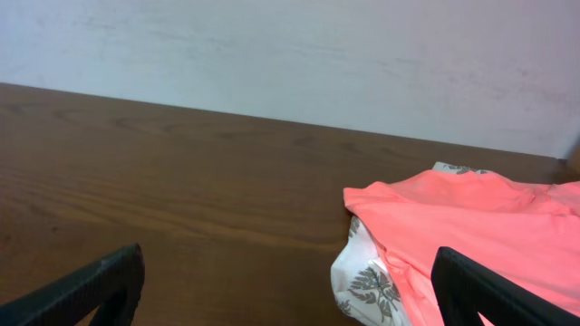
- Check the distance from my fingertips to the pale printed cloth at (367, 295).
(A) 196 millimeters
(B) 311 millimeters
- A
